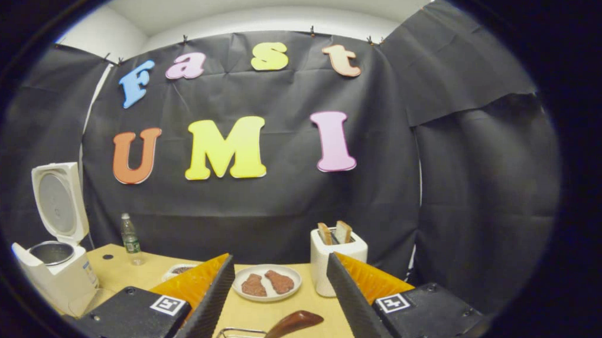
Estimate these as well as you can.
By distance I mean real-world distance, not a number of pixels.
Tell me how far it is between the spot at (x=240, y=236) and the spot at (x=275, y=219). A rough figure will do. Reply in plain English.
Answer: distance from the spot at (x=240, y=236) to the spot at (x=275, y=219) is roughly 175 millimetres
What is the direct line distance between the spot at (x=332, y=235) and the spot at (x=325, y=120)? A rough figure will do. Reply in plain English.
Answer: A straight line from the spot at (x=332, y=235) to the spot at (x=325, y=120) would be 565 millimetres long.
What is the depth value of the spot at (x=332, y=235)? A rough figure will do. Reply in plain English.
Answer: Along the camera's viewing axis, the spot at (x=332, y=235) is 526 millimetres out.
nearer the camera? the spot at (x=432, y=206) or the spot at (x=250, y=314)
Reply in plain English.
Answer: From the camera's viewpoint, the closer of the spot at (x=432, y=206) and the spot at (x=250, y=314) is the spot at (x=250, y=314).
